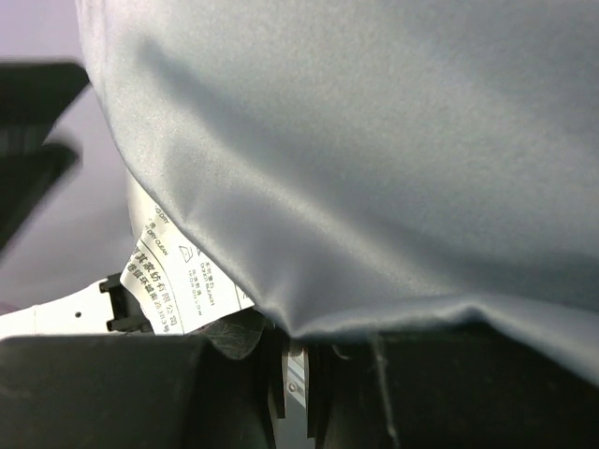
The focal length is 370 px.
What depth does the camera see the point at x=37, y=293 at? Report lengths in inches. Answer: around 26.4 inches
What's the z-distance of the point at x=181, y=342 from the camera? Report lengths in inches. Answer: around 1.3 inches
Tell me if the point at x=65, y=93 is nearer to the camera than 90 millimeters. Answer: nope
